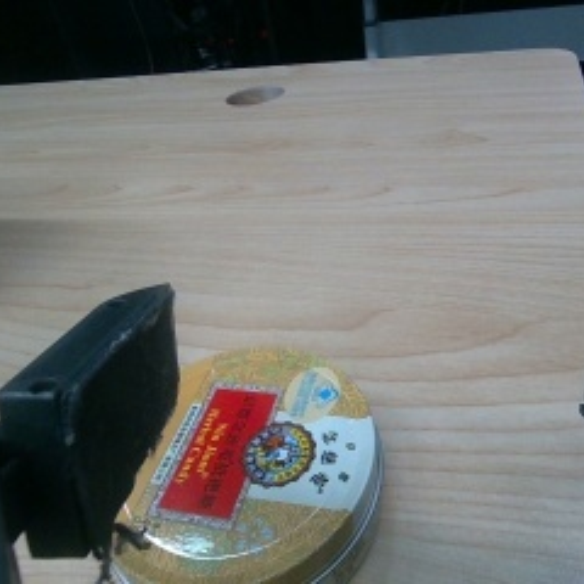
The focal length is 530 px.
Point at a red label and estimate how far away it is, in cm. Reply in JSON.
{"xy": [203, 492], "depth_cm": 12.2}
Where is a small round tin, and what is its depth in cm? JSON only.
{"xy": [249, 507], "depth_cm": 11.8}
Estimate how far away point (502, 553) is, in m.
0.125
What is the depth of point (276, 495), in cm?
11.9
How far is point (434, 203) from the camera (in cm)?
25.9
